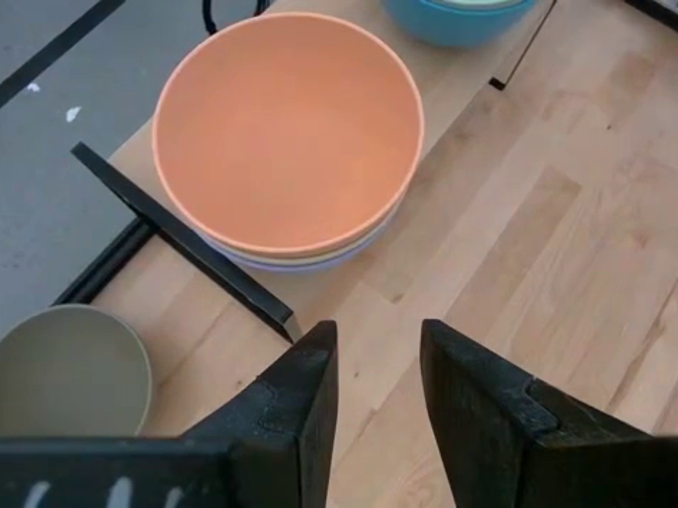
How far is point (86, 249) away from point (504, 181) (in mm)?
1262

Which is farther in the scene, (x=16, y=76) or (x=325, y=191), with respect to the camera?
(x=16, y=76)

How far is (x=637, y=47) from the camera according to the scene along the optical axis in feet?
1.966

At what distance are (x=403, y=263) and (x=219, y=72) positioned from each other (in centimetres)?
29.2

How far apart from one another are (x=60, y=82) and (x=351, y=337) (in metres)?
1.544

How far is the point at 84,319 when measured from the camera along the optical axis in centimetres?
41.2

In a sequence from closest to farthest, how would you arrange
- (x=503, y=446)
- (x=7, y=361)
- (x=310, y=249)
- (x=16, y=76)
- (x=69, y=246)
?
(x=503, y=446)
(x=310, y=249)
(x=7, y=361)
(x=69, y=246)
(x=16, y=76)

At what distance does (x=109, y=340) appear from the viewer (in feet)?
1.397

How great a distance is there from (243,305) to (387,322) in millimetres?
152

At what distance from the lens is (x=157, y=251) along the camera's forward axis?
0.494 meters

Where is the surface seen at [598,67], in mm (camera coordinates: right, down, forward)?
(337, -244, 588)

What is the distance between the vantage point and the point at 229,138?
0.287 meters

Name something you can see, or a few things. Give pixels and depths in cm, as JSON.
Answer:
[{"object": "olive-grey bowl", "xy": [57, 374], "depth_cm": 42.9}]

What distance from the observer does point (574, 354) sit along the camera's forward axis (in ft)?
1.571

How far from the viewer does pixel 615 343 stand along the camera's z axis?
484mm

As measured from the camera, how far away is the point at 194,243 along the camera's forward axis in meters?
0.318

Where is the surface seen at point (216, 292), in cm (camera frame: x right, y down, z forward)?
(-12.9, 4.1, 48.3)

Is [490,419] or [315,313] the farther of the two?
[315,313]
